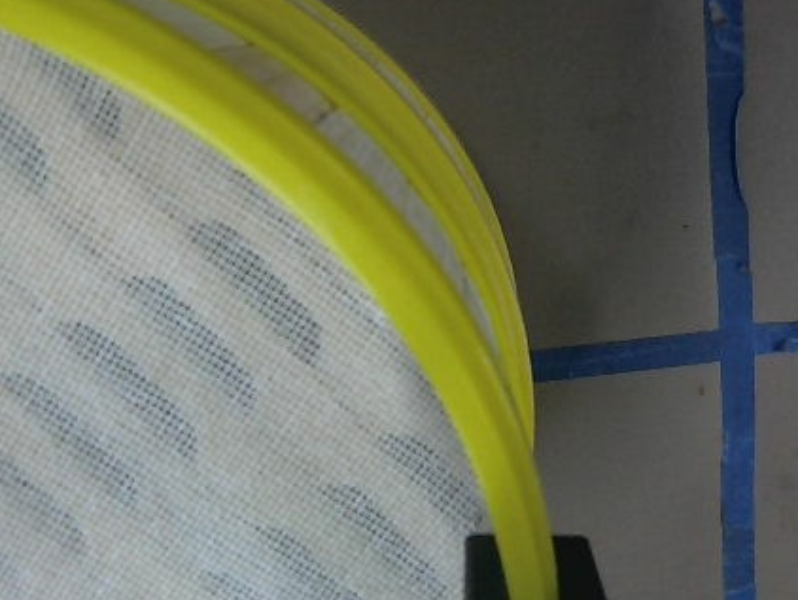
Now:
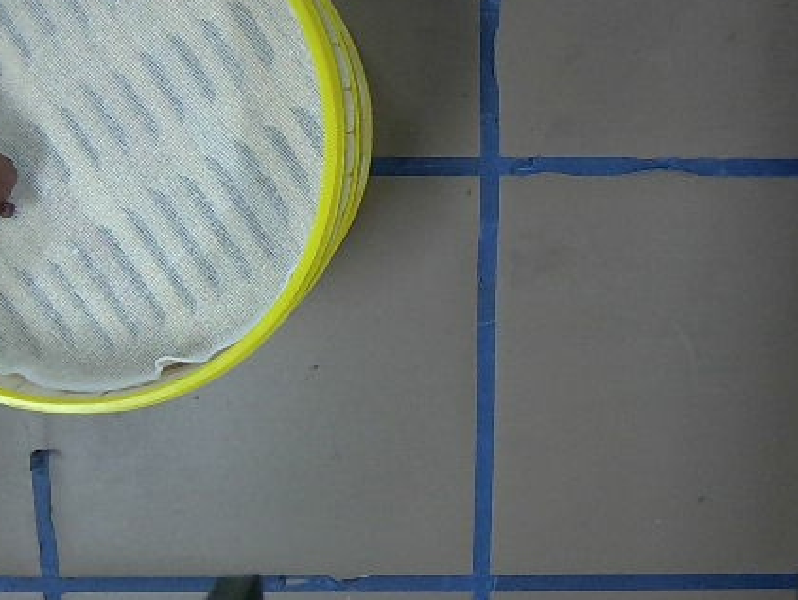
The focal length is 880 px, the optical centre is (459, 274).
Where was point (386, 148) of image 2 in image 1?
[549, 335]
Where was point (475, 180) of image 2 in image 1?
[712, 369]
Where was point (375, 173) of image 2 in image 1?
[538, 380]
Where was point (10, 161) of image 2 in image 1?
out of view
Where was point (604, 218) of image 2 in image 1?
out of view
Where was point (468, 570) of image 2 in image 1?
out of view
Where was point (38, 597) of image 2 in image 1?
out of view
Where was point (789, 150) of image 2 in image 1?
out of view
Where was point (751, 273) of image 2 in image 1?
out of view
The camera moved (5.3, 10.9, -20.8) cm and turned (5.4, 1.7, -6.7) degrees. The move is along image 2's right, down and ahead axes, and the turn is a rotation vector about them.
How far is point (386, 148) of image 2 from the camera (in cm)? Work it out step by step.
Match in image 1: (549, 335)
Lens distortion: small
Without the rotation = (549, 335) rotated by (-5.4, -1.7, 6.7) degrees = (511, 427)
Shift in y = 427 − 148 = 279 px
Pixels from centre = 427 − 274 = 153 px
Depth = (focal length × move down − pixels from centre × move ahead) ÷ shift = (880 × 10.9 − 153 × (-20.8)) ÷ 279 = (9592 − (-3182.4)) ÷ 279 = 12774.4 ÷ 279 = 45.8 cm
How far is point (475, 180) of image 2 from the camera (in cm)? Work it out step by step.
Match in image 1: (712, 369)
Lens distortion: small
Without the rotation = (712, 369) rotated by (-5.4, -1.7, 6.7) degrees = (670, 481)
Shift in y = 481 − 180 = 301 px
Pixels from centre = 481 − 274 = 207 px
Depth = (focal length × move down − pixels from centre × move ahead) ÷ shift = (880 × 10.9 − 207 × (-20.8)) ÷ 301 = (9592 − (-4305.6)) ÷ 301 = 13897.6 ÷ 301 = 46.2 cm
